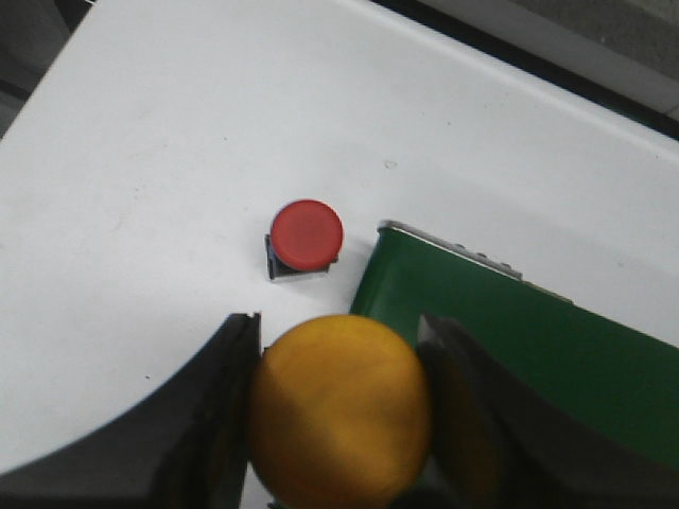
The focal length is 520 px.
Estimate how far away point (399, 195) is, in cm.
36.3
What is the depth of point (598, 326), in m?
0.290
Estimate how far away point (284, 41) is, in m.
0.380
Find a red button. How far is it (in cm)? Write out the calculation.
Pixel: (308, 233)
Endpoints: (271, 235), (342, 235)
Span in the image = 342 − 271 = 71 px
Physical span ≈ 3.7 cm
Distance = focal length × physical span / span in the image = 520 × 3.7 / 71 = 27.1 cm
